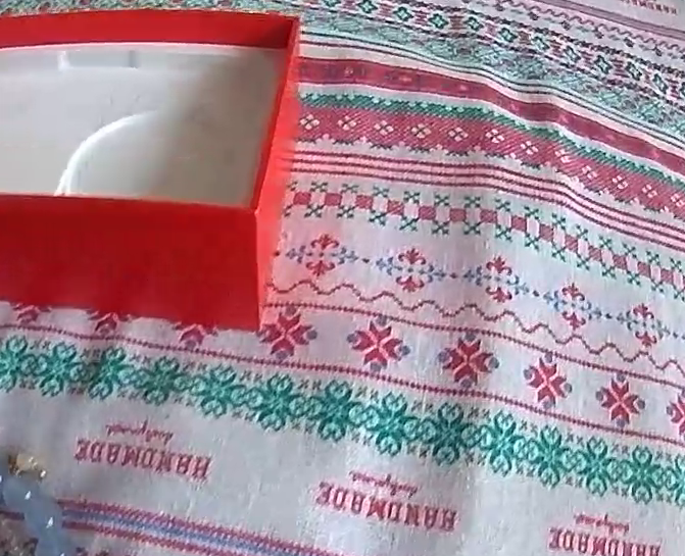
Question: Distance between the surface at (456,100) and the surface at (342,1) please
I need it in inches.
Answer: 3.6

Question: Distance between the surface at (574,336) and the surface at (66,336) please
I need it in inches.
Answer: 6.5

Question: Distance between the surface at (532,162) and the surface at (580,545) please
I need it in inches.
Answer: 5.5

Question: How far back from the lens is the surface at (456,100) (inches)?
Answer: 9.8

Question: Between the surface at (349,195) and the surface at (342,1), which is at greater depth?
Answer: surface at (342,1)

